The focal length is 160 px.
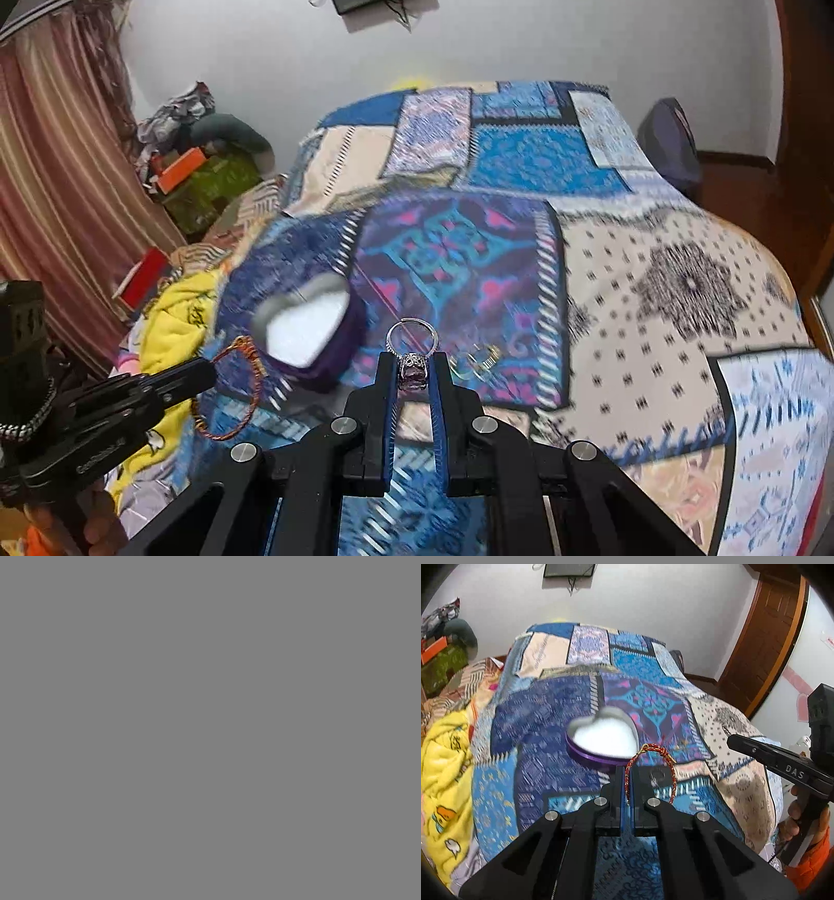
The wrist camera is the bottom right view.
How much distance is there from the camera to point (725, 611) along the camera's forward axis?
123.3 cm

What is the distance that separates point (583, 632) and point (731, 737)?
0.723 metres

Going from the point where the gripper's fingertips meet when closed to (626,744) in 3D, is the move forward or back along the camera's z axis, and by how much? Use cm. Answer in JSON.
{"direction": "forward", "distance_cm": 8.0}

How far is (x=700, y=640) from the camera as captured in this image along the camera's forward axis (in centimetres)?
151.7

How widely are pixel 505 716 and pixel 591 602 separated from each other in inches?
51.85

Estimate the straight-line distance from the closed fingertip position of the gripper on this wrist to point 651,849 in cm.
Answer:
10.0

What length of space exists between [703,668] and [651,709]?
2.030 meters

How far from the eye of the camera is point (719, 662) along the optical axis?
1.838 m

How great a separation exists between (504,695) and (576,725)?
0.222 meters

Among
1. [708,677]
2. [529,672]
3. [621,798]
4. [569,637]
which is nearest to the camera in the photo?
[621,798]

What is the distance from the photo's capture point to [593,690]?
291mm

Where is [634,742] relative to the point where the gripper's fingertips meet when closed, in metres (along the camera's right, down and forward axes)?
(0.009, -0.020, 0.078)

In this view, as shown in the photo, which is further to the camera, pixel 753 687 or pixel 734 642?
pixel 734 642

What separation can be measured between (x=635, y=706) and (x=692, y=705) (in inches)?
6.05

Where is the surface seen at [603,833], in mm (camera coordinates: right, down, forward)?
(-12, 51, 66)

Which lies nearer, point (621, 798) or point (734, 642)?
point (621, 798)

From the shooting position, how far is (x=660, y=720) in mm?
293

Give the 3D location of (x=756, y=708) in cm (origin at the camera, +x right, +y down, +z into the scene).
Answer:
(102.6, -17.9, 94.9)

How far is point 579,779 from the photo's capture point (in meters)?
0.180

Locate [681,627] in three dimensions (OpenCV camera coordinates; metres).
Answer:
(0.565, -1.093, 1.358)

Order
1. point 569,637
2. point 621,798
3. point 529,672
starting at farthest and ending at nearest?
point 569,637, point 529,672, point 621,798

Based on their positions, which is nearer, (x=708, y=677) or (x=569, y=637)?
(x=569, y=637)

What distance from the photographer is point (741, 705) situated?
159.3 cm

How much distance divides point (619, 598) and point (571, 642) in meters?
0.916

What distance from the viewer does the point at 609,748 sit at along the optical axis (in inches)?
7.88

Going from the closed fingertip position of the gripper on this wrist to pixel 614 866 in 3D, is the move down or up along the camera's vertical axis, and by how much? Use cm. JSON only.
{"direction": "down", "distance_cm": 10.3}

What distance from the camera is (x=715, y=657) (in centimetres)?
175.0
